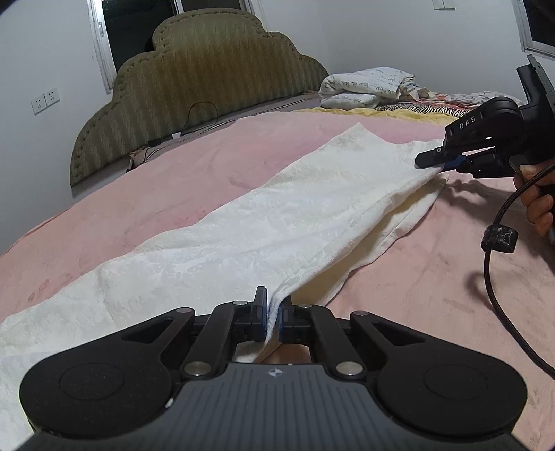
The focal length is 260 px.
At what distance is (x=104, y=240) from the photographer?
0.34 meters

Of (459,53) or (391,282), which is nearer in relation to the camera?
(391,282)

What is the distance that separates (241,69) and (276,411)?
193.1 cm

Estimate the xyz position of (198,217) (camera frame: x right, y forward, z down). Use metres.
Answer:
(-0.101, 0.335, -0.019)

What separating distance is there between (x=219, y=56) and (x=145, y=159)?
925mm

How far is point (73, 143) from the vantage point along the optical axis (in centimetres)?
109.4

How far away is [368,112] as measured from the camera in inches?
29.13

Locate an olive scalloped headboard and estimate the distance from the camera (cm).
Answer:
(194,93), 142.9 cm

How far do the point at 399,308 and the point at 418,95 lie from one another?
1.10 metres

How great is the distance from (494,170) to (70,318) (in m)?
0.48

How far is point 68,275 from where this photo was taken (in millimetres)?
274

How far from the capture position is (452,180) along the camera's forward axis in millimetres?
273

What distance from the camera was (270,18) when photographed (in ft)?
5.09

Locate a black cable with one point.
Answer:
(488,277)

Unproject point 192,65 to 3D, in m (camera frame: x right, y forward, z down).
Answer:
(-0.518, 1.353, -1.048)

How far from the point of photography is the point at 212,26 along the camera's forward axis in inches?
52.07

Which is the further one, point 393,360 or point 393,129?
point 393,129

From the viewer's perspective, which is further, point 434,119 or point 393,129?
point 434,119

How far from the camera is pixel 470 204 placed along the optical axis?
22.5 cm

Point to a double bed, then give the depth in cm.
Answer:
(433, 278), 16.8 cm
